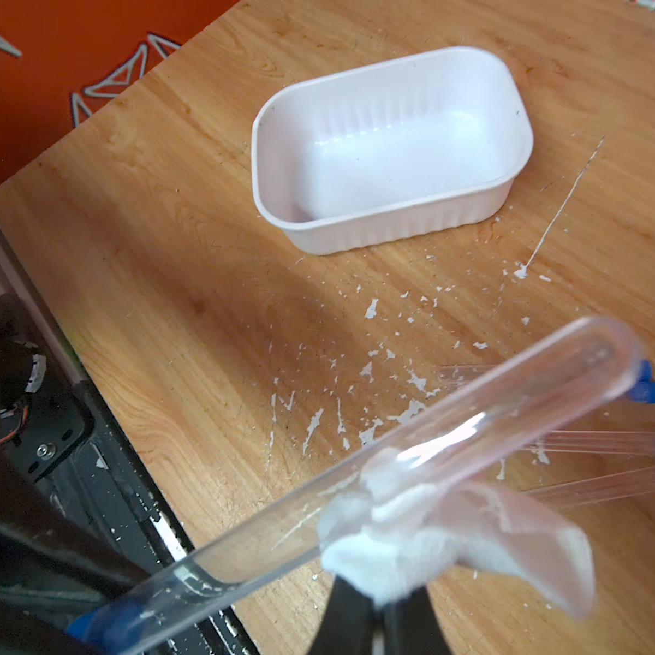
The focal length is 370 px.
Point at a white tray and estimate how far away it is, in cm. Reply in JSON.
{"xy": [392, 148], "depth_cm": 40.4}
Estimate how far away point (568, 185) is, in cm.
36.4
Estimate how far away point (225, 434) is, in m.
0.319
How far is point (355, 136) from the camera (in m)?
0.413
